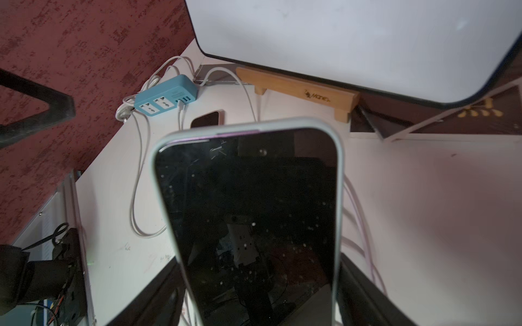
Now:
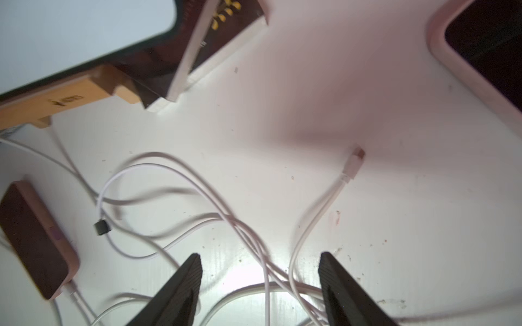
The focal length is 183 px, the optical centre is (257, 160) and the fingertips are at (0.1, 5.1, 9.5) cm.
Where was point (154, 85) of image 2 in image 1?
[378, 124]
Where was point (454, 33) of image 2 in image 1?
out of view
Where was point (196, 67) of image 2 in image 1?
[421, 132]
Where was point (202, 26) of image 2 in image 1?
[451, 110]
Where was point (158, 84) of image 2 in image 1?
[384, 125]
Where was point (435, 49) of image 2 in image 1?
out of view
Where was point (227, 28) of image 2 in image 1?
[474, 123]
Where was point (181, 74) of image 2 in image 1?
[407, 130]
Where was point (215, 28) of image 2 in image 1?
[460, 116]
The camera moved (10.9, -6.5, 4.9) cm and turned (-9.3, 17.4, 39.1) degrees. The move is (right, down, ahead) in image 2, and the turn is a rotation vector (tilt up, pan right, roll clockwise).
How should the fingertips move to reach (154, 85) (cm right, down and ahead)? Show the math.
Same point in image 1: (378, 124)
Lens distortion: small
Without the rotation = (378, 124) rotated by (9.3, -17.4, -39.1) degrees = (264, 51)
Disparity in x = 264 - 154 = 110 px
Pixels from centre = 264 - 257 = 7 px
Depth = (focal length * move right - pixels from centre * move ahead) / disparity = (183 * 10.9 - 7 * 4.9) / 110 = (1994.7 - 34.3) / 110 = 1960.4 / 110 = 17.8 cm
Right of the camera ~ -10.1 cm
Down from the camera ~ -6.8 cm
Offset = (right, down, depth) - fingertips = (-10.1, -6.8, 17.8) - (0.1, 5.1, 9.5) = (-10.2, -11.9, 8.3) cm
Would closing now pinch that exact spot? no
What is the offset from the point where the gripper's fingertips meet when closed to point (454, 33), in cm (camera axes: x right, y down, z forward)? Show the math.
Same point in image 1: out of view, so can't triangulate
Depth ~ 13.4 cm
Right of the camera ~ 14.5 cm
Down from the camera ~ -8.7 cm
Offset = (right, down, depth) - fingertips = (14.5, -8.7, 13.4) - (0.1, 5.1, 9.5) = (14.4, -13.8, 3.9) cm
Would closing now pinch that exact spot? no
